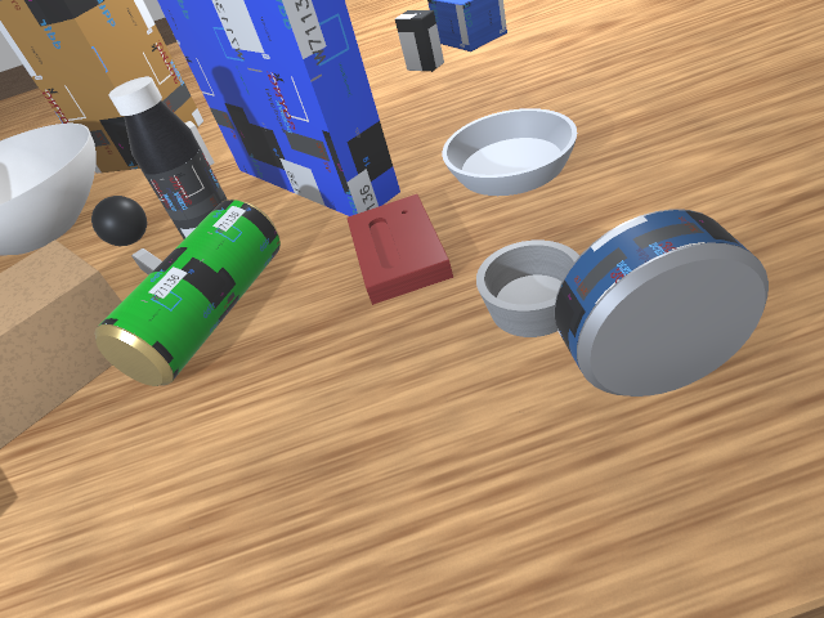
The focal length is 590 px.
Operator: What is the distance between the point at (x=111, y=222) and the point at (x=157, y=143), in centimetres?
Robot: 11.8
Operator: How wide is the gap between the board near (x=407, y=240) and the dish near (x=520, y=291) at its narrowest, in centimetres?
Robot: 3.1
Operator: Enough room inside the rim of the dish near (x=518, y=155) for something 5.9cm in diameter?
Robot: Yes
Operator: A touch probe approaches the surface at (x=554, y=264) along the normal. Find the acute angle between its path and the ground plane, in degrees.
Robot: 11
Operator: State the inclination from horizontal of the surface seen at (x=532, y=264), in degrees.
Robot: 79
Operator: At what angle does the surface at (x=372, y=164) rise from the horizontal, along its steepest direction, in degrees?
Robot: 90
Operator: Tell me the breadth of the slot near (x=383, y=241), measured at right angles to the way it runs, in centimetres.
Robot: 1.3
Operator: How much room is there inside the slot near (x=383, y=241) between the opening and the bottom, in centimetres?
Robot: 0.4
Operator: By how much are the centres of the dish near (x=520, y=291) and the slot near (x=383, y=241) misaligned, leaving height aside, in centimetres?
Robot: 11.4
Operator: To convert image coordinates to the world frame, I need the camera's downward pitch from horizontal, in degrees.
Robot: 41
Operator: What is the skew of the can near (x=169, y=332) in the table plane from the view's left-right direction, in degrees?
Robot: 67
